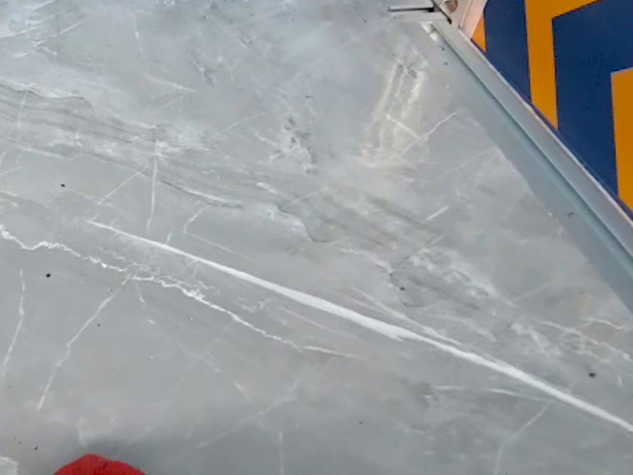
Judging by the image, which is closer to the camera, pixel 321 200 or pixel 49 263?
pixel 49 263

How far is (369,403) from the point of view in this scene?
225 mm

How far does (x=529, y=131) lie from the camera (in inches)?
17.24

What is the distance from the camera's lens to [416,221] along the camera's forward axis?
29.3 centimetres

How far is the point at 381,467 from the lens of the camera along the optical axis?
8.26 inches

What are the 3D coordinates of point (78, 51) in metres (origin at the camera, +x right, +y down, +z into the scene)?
(-0.125, -0.092, 0.327)

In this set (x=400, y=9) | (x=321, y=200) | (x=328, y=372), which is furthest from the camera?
(x=400, y=9)

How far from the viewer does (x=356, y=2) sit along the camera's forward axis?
41.6cm

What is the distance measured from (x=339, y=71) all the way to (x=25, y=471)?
0.252m

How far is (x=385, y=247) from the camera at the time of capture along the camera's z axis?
27.7cm

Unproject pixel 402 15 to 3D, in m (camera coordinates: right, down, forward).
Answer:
(0.044, -0.124, 0.430)

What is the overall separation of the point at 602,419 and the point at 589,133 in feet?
0.726

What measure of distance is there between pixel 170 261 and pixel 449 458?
111 millimetres

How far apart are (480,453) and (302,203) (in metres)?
0.112

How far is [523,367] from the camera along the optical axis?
252mm

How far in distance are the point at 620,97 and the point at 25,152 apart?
31.3 cm

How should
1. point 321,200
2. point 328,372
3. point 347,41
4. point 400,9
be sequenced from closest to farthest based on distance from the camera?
point 328,372
point 321,200
point 347,41
point 400,9

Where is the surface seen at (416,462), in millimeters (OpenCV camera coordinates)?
(27, 64, 215)

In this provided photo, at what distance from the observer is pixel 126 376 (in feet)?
0.677

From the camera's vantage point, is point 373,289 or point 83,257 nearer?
point 83,257

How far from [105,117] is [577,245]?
0.674 ft

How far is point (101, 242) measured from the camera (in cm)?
24.3

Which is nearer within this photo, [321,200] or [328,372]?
[328,372]
